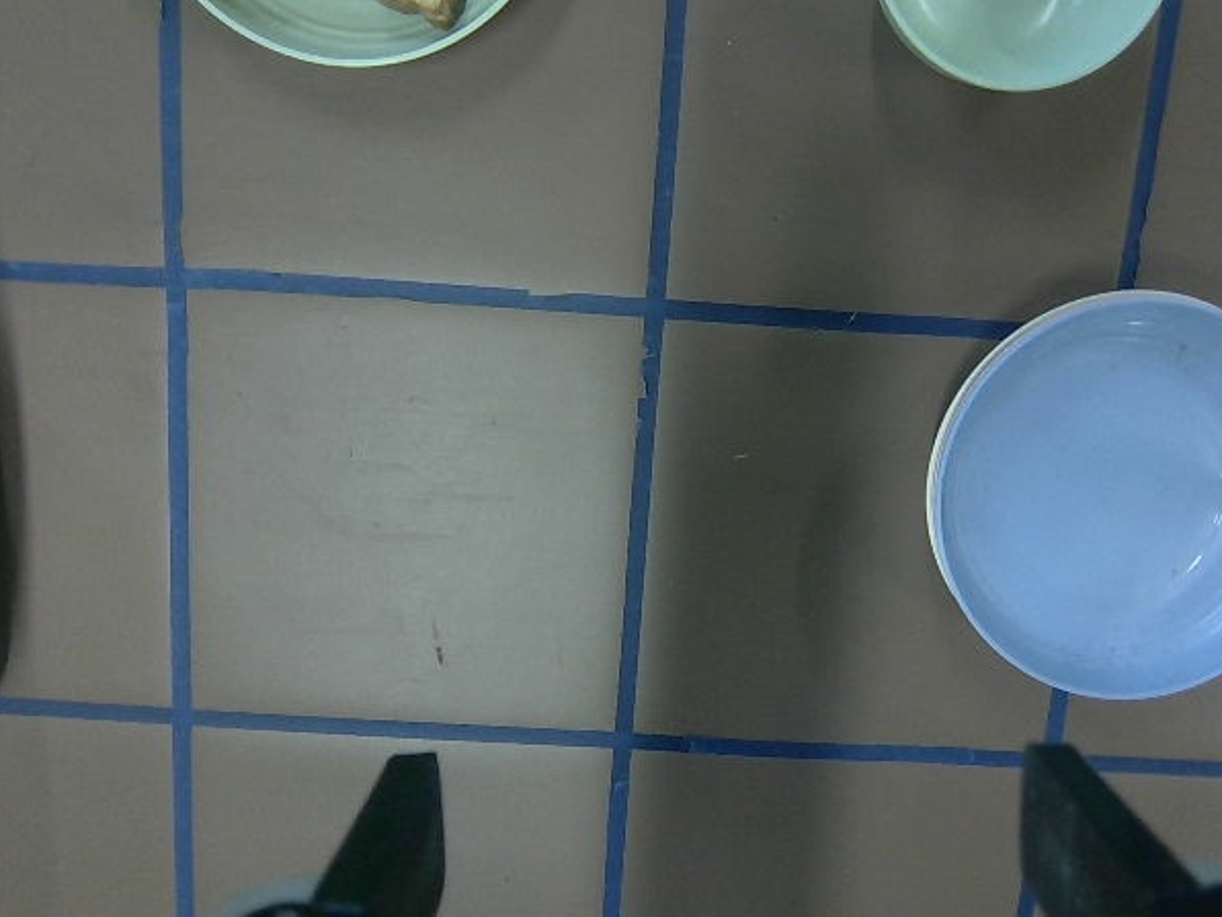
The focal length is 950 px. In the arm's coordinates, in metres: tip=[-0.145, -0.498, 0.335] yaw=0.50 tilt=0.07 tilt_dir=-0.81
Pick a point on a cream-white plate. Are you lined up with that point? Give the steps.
Cream-white plate: at (314, 25)
Going straight down, the gripper lands at: (663, 422)
Error right in the picture ≈ -0.164 m
Error up in the picture ≈ 0.198 m
Picture right, in the arm's axes = (cos(yaw), sin(yaw)) = (cos(0.50), sin(0.50)) = (0.878, 0.479)
Picture up, in the arm's axes = (-sin(yaw), cos(yaw)) = (-0.479, 0.878)
Move = error right × picture right + error up × picture up = -0.164 × (0.878, 0.479) + 0.198 × (-0.479, 0.878) = (-0.239, 0.095) m
Target = tip + move = (-0.145, -0.498) + (-0.239, 0.095) = (-0.384, -0.403) m
Distance to move = √((-0.239)² + 0.095²) = 0.257 m
Lined up (within 0.02 m)? 0.257 ≥ 0.02, so no
